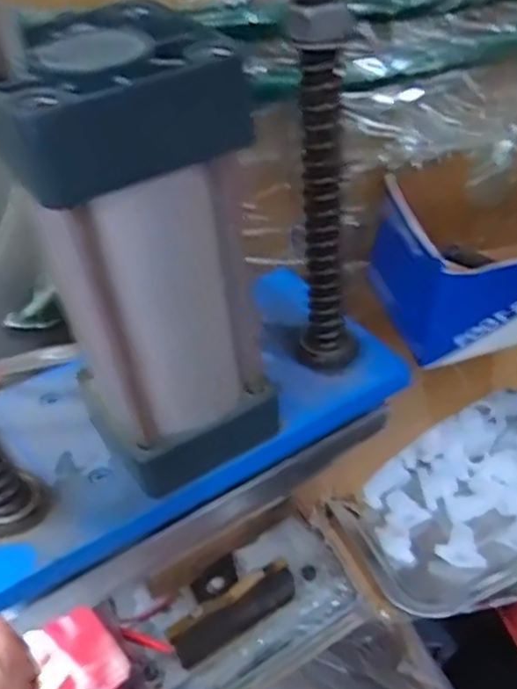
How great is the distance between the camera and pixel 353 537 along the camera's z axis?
51.4cm

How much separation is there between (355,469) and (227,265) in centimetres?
31.2

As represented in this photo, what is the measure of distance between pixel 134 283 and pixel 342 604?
0.36 m

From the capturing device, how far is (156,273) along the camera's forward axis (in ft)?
0.83

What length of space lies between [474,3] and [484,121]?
6.1 centimetres

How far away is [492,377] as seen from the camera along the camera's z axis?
19.80 inches

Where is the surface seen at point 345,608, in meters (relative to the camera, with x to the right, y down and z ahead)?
(0.069, 0.211, 0.500)

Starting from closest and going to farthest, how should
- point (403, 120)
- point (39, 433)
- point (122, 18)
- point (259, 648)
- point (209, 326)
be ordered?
point (122, 18) → point (209, 326) → point (39, 433) → point (403, 120) → point (259, 648)

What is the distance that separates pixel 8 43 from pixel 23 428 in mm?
187

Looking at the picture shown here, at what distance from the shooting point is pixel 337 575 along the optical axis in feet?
1.67

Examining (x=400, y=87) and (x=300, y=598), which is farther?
(x=300, y=598)

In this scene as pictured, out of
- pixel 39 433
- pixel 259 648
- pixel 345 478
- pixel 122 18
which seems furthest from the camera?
pixel 345 478

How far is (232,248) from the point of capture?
26.3 cm

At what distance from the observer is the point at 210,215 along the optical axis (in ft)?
0.82

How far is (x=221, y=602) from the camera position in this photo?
1.471ft

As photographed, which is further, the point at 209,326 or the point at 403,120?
the point at 403,120

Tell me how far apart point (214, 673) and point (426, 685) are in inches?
7.83

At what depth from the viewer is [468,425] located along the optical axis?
0.56 metres

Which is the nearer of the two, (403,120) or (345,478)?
(403,120)

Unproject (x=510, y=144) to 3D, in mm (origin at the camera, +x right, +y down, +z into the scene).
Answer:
(145, -112, 393)

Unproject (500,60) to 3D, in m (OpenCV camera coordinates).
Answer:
(0.132, -0.152, 0.380)

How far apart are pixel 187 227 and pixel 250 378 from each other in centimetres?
8.2

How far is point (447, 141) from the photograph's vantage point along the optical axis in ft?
1.26
